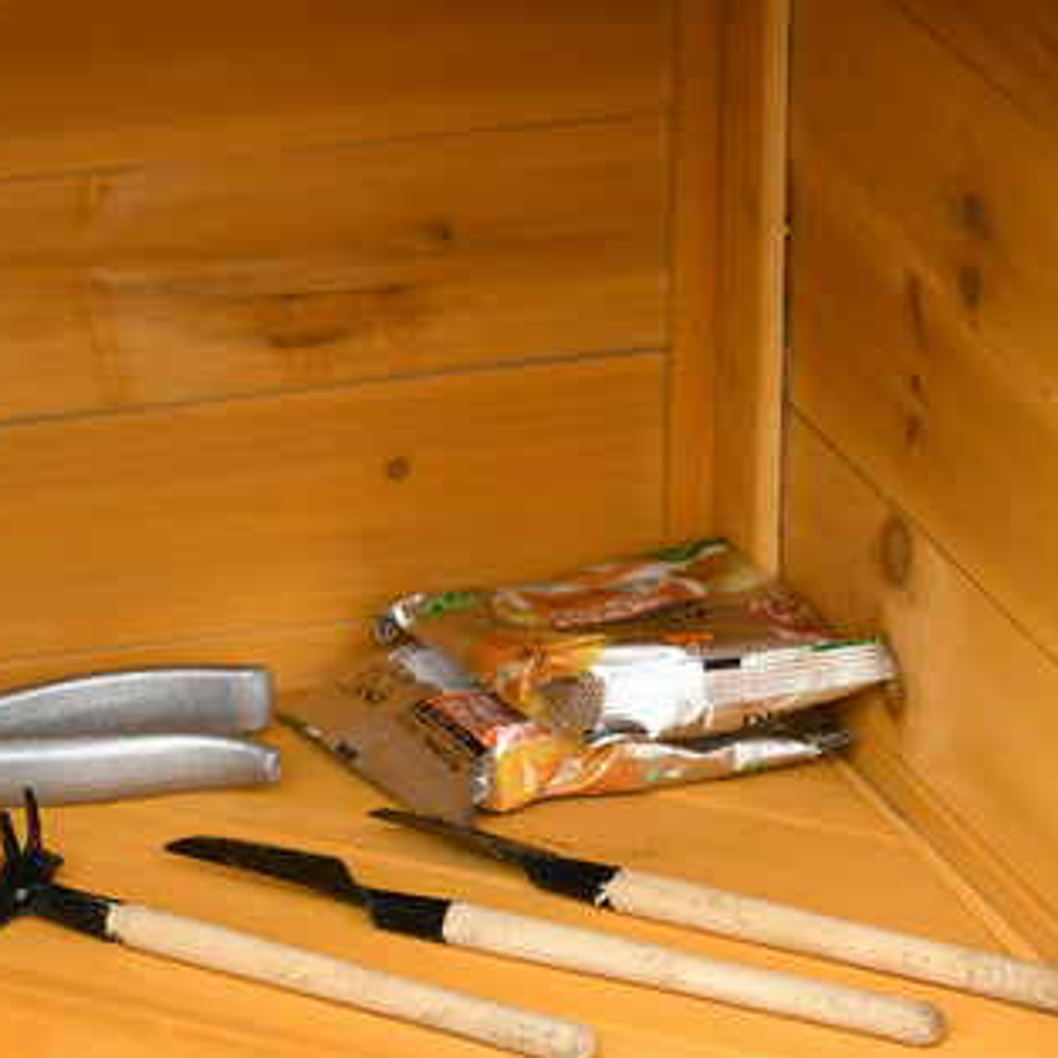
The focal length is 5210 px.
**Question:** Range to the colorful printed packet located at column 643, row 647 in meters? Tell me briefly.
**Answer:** The depth is 1.38 metres.

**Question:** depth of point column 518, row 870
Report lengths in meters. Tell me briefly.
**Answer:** Point column 518, row 870 sits about 1.34 metres away.

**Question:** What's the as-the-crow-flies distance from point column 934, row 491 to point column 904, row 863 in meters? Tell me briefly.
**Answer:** Around 0.10 metres.

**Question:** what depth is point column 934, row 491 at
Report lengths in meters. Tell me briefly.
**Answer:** Depth: 1.33 metres.

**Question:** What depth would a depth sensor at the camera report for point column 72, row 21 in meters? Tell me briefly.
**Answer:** It's roughly 1.39 metres from the lens.

